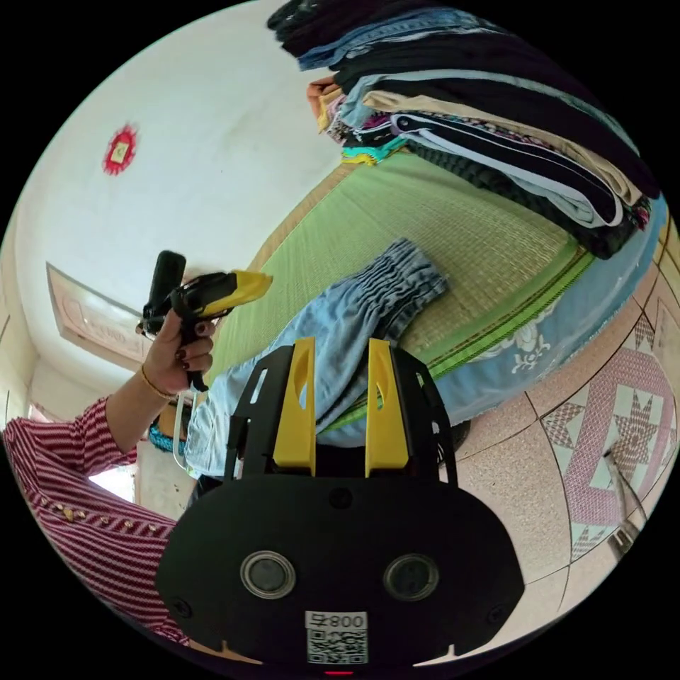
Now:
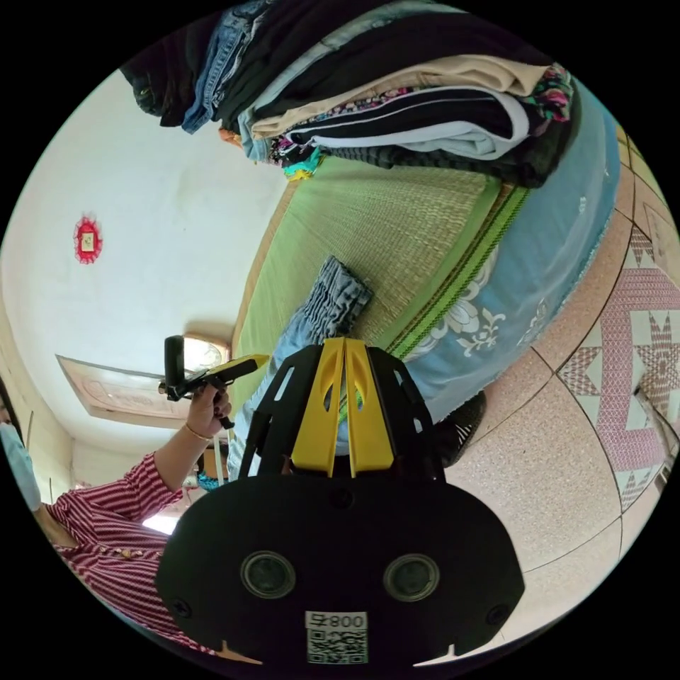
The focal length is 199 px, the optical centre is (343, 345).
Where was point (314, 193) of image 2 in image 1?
[376, 180]
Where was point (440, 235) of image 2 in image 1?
[527, 263]
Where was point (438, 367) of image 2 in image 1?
[490, 375]
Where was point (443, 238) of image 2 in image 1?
[529, 266]
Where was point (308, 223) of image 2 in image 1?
[364, 205]
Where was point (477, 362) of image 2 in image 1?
[516, 380]
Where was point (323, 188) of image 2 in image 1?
[388, 179]
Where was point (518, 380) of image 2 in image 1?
[504, 416]
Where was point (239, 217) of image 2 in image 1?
[280, 179]
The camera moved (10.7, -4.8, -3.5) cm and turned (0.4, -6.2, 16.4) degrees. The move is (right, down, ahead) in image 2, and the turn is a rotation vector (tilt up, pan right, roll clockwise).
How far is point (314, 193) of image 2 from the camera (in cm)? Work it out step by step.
Same point in image 1: (376, 180)
Lens distortion: too large to triangulate
Depth by eye ~ 55.7 cm
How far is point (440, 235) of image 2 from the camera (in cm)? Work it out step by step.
Same point in image 1: (527, 263)
Lens distortion: too large to triangulate
Depth by eye ~ 19.0 cm
